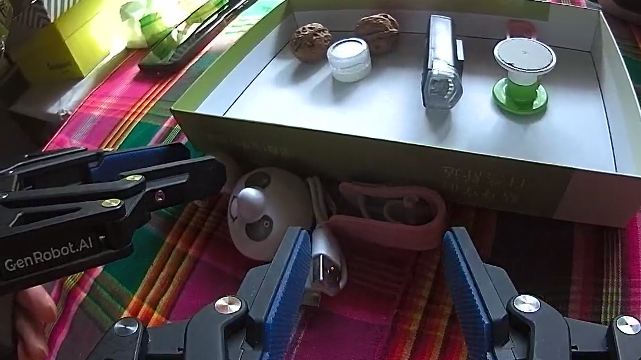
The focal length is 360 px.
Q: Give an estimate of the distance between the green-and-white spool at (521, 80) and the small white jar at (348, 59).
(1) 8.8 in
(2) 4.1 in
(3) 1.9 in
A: 2
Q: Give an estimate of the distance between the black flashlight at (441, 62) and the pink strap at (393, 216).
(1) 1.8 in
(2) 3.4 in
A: 2
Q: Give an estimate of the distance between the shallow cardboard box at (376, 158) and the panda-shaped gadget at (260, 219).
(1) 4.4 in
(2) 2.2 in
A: 2
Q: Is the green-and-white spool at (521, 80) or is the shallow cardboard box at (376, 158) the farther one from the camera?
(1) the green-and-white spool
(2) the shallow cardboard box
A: 1
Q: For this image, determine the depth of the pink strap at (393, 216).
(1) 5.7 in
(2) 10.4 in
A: 1
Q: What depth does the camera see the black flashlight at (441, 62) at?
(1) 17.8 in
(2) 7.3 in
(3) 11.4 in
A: 2
